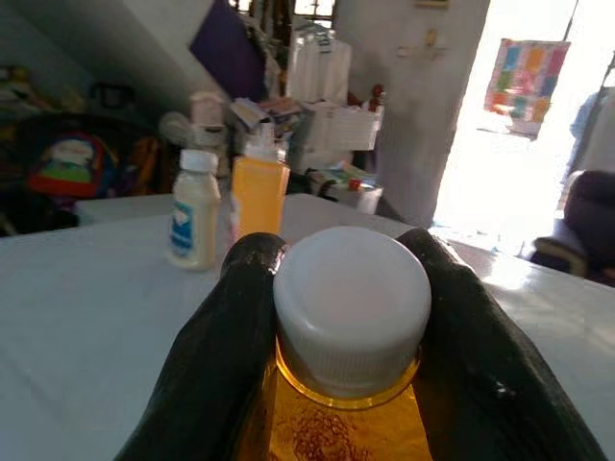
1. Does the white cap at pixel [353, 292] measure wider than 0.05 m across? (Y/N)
N
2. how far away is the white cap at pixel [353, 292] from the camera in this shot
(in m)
0.066 m
